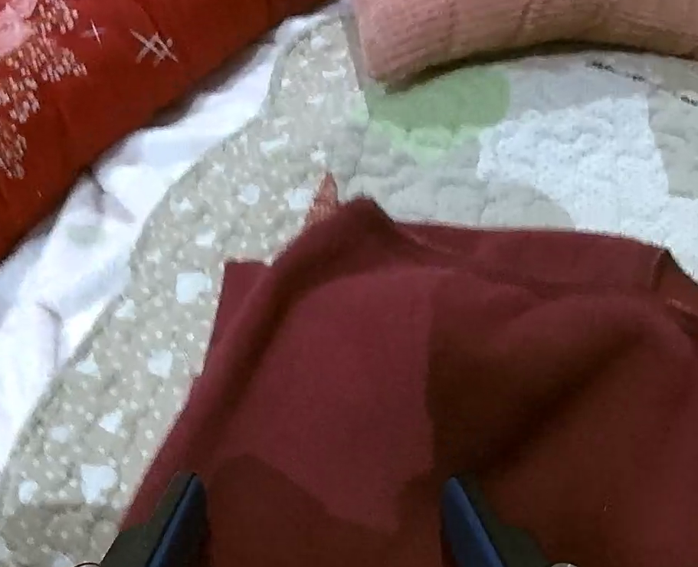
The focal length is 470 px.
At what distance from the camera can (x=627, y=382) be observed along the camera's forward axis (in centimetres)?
11.4

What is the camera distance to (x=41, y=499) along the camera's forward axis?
0.15 meters

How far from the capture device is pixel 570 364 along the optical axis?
0.384 ft

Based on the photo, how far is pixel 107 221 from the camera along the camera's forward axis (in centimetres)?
27.7

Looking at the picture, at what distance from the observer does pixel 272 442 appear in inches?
4.89

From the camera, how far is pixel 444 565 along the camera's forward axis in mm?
101

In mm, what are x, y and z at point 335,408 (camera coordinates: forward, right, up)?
(126, -4, -34)

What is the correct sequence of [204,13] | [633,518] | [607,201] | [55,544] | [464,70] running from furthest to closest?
1. [204,13]
2. [464,70]
3. [607,201]
4. [55,544]
5. [633,518]

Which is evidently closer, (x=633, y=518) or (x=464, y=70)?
(x=633, y=518)

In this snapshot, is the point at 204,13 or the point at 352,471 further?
the point at 204,13

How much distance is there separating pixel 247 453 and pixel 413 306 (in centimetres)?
6.3

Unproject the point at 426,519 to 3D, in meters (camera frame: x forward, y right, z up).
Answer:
(0.108, 0.021, -0.059)

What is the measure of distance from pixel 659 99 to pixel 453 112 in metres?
0.14

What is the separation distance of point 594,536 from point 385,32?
24.3cm

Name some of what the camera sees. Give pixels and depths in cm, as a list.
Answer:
- long red patterned bolster (8,141): 22.8 cm
- dark red garment (467,401): 11.8 cm

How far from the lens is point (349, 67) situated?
306 mm

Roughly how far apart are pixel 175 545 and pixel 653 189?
0.25 m

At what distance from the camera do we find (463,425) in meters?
0.12
